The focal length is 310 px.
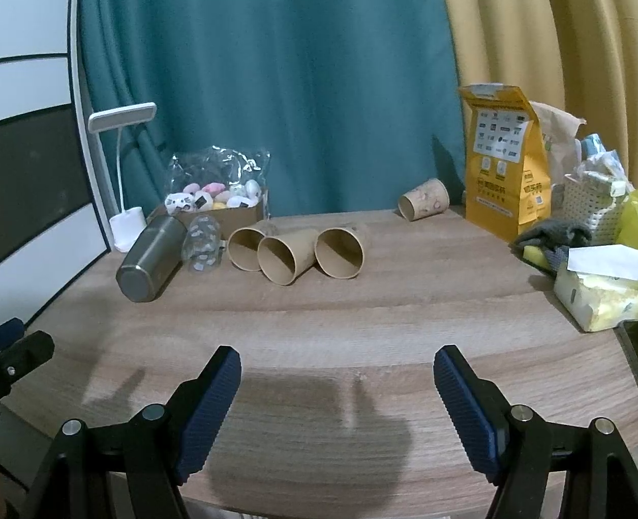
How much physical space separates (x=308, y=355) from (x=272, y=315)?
87mm

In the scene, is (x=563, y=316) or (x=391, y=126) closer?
(x=563, y=316)

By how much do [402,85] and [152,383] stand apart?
2.118ft

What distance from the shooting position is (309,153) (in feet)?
2.141

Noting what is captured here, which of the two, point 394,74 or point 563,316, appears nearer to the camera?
point 563,316

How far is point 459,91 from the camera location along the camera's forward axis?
0.445m

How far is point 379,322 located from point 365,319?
0.057 ft

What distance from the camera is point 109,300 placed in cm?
44.7

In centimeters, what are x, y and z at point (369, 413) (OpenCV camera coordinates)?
(4.1, 12.9, 23.9)

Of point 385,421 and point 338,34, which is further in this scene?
point 338,34

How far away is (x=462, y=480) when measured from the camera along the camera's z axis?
16.6cm

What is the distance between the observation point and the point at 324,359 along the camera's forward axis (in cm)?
30.5

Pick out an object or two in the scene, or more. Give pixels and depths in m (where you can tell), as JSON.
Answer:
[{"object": "steel bottle", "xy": [151, 257], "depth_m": 0.432}, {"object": "orange bag", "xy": [505, 166], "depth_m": 0.419}, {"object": "clear cup", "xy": [202, 242]}]

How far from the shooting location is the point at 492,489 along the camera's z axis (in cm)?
15.2

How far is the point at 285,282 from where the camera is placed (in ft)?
1.458

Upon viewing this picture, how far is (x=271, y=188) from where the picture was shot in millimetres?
687

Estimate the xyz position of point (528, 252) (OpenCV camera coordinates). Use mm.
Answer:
(306, -11, 387)

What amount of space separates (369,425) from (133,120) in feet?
2.212
